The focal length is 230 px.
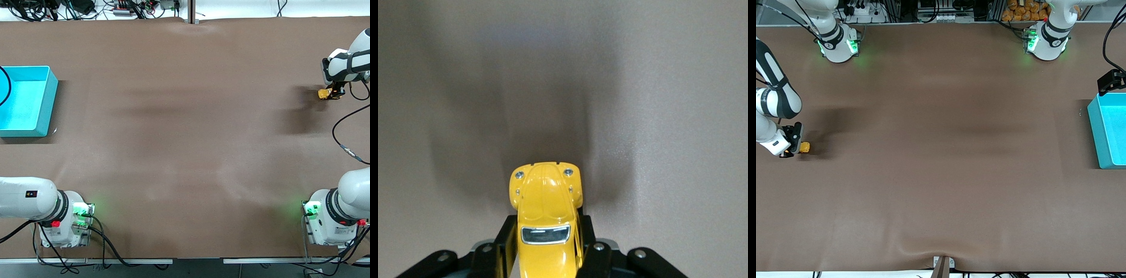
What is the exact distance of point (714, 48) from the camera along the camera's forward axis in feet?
0.453

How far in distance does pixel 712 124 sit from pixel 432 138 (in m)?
0.184

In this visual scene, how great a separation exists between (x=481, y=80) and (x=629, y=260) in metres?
0.134

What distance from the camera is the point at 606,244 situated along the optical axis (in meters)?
0.117

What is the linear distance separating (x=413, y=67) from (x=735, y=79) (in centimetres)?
20.4

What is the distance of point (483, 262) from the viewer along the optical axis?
100 millimetres

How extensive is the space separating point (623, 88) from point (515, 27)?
0.076 meters

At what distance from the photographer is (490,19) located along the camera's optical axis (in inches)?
5.68

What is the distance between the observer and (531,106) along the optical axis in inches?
5.95

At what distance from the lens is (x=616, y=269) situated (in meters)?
0.104

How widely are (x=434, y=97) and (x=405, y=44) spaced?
38 mm

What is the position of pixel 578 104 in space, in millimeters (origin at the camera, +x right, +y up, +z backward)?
(10, 22, -149)

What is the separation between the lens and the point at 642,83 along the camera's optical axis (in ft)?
0.472

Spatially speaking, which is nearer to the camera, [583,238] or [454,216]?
[583,238]

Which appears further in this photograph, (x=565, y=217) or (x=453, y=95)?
(x=453, y=95)

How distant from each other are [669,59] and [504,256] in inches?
5.80

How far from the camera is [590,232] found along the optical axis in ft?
0.435

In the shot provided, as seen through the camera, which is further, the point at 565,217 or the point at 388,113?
the point at 388,113

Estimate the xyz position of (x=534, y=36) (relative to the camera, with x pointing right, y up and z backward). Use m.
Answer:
(-0.018, 0.063, -0.144)

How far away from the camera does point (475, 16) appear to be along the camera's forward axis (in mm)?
145

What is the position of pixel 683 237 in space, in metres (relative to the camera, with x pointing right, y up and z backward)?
(0.083, -0.068, -0.156)
